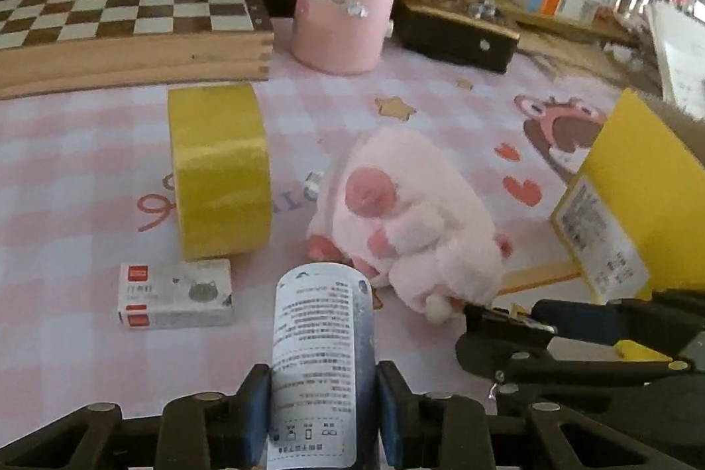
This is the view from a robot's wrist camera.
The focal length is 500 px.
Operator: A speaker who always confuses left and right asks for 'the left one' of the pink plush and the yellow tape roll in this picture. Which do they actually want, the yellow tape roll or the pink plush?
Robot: the pink plush
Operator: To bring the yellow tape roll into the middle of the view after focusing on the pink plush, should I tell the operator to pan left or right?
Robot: left
